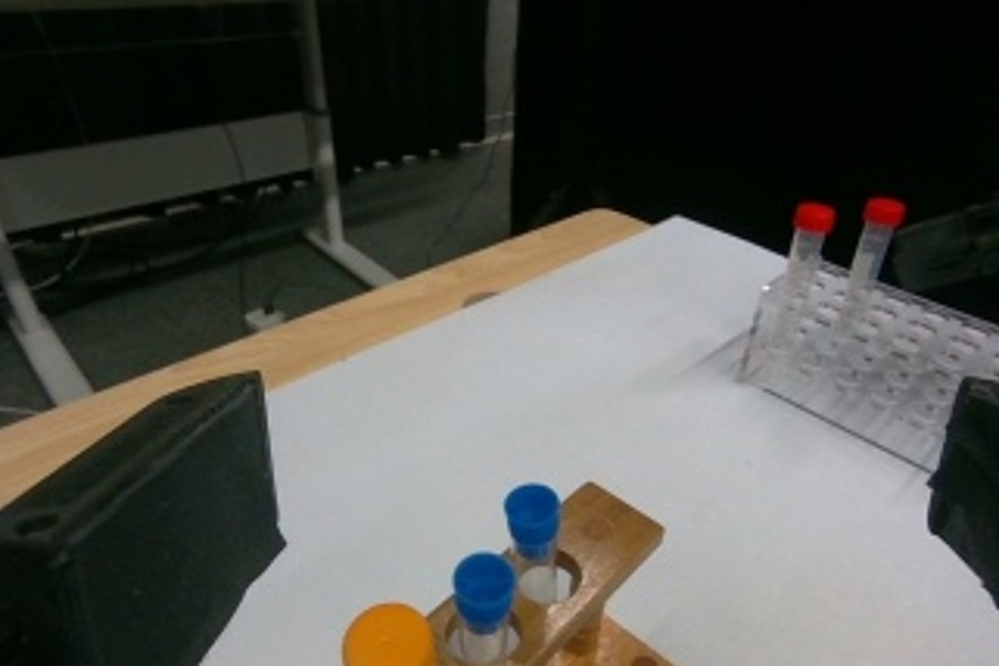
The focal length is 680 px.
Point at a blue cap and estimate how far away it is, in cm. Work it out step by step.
Position in the image: (487, 574)
Opposite edges: (485, 552), (485, 630)
Size in pixels = 630 − 552 = 78 px
Physical size ≈ 2.0 cm
Depth = focal length × physical size ÷ size in pixels = 680 × 2.0 ÷ 78 = 17.4 cm
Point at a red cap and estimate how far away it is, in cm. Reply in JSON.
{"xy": [816, 216], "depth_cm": 39.3}
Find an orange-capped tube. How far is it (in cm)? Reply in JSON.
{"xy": [390, 651], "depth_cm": 15.5}
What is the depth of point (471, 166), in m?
2.572
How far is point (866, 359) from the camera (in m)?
0.412
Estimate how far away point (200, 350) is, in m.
1.505
